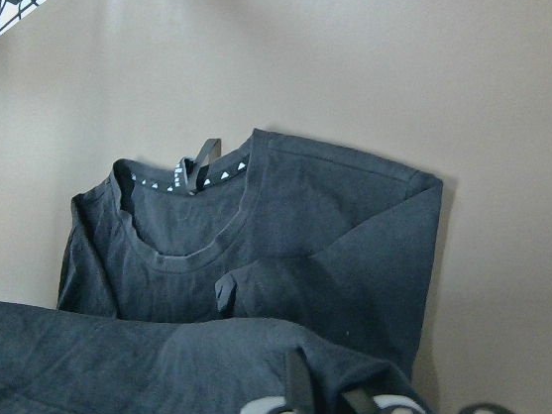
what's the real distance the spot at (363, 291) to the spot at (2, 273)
0.561 m
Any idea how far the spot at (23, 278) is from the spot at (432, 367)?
0.539 m
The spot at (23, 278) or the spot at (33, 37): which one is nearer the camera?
the spot at (23, 278)
